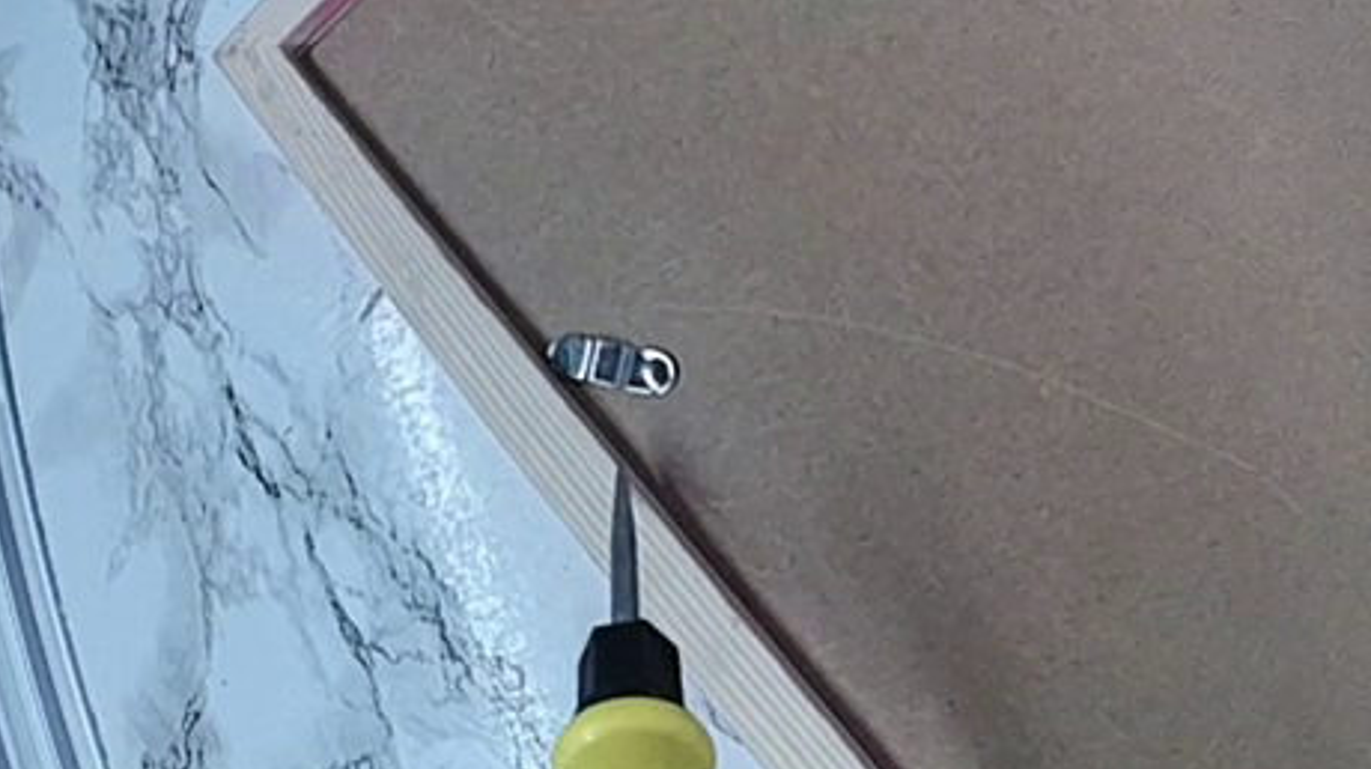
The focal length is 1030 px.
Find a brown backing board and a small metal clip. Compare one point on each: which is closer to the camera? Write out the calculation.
Brown backing board: pixel (1080, 138), depth: about 16.8 cm
Small metal clip: pixel (609, 362), depth: about 18.8 cm
Depths: 16.8 < 18.8
Closer to the camera: brown backing board
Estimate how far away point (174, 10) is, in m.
0.240
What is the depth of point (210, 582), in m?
0.220
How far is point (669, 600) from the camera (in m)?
0.181
